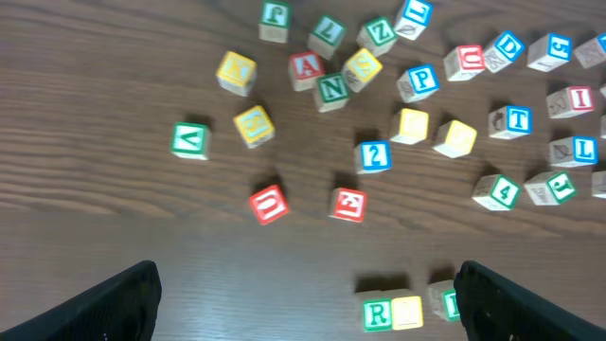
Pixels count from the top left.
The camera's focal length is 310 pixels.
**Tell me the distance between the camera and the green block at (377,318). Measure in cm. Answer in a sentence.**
The estimated depth of the green block at (377,318) from the camera is 29.9 centimetres.

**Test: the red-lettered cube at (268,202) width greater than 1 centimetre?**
Yes.

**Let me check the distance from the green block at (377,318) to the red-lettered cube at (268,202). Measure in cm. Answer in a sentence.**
The distance separating the green block at (377,318) and the red-lettered cube at (268,202) is roughly 15.6 centimetres.

